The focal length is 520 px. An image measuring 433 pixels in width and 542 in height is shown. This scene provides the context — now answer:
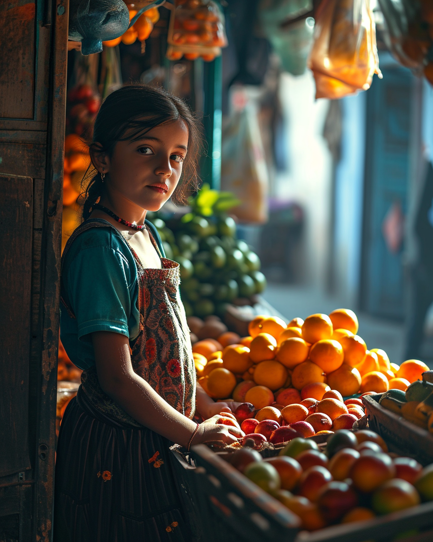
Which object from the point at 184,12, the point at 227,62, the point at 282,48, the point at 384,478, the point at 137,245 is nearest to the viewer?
the point at 384,478

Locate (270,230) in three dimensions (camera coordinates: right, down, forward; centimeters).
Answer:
(113, -86, 1095)

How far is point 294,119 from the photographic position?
10.8 metres

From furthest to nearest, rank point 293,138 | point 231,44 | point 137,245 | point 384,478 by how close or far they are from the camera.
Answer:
point 293,138 → point 231,44 → point 137,245 → point 384,478

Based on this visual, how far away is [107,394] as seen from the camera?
4.92ft

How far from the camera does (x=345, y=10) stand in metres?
2.68

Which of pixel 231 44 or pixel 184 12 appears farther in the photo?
pixel 231 44

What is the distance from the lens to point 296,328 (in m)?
2.30

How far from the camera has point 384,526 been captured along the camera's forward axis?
90 centimetres

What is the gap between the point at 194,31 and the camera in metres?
3.34

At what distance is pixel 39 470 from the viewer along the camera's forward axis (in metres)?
1.46

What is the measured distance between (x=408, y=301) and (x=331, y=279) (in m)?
4.28

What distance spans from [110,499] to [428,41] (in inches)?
62.3

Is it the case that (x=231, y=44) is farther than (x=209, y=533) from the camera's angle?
Yes

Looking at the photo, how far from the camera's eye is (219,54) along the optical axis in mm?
3807

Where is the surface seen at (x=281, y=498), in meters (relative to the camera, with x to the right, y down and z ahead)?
(0.13, 0.45, 1.02)

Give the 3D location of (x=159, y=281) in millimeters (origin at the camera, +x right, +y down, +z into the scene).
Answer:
(-172, 32, 1580)

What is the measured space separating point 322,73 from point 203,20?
977 millimetres

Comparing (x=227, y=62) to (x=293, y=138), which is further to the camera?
(x=293, y=138)

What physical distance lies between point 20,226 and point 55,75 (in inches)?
16.5

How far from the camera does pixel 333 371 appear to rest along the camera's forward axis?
81.7 inches

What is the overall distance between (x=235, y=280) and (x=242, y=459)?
8.71ft

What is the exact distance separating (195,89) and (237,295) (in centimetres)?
163
